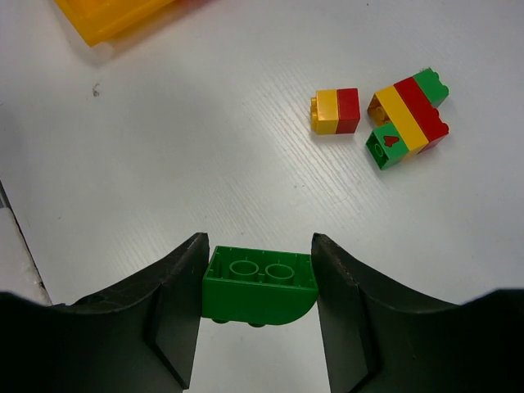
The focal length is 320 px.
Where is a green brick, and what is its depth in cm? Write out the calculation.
Pixel: (386, 155)
Edge pixels: (376, 128), (396, 162)
Size in the image = sqrt((396 - 376)^2 + (162 - 128)^2) = 39 px
Real size ≈ 3.4 cm
Depth = focal length * real size / size in the image = 320 * 3.4 / 39 = 27.9 cm
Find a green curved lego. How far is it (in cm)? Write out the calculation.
Pixel: (255, 286)
Edge pixels: (203, 282), (318, 293)
Size in the image = sqrt((318 - 203)^2 + (293 - 282)^2) = 116 px
Real size ≈ 4.5 cm
Depth = focal length * real size / size in the image = 320 * 4.5 / 116 = 12.4 cm
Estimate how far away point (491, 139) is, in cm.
30.1
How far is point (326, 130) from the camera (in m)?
0.31
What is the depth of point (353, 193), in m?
0.30
